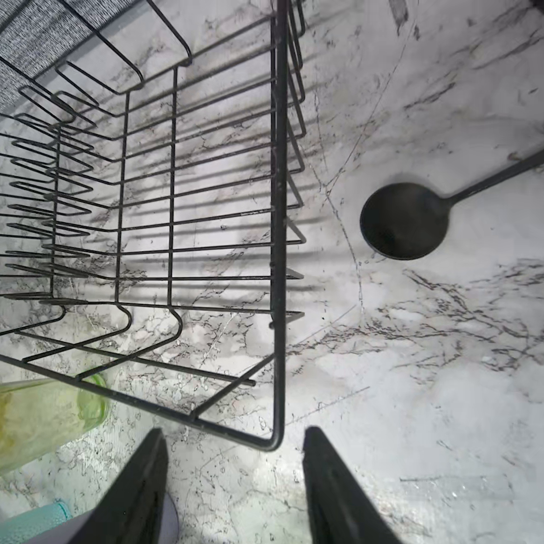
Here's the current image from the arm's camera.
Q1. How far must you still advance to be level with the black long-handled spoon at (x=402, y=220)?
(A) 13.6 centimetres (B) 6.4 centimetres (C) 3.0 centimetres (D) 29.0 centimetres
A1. (A) 13.6 centimetres

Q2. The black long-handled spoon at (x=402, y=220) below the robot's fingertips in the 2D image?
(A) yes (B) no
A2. (B) no

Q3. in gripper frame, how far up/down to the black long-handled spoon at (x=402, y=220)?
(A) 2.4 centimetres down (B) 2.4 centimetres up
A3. (B) 2.4 centimetres up

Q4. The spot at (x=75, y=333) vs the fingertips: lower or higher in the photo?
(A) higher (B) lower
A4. (A) higher

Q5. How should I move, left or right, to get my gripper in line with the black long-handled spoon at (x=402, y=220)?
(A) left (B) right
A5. (B) right

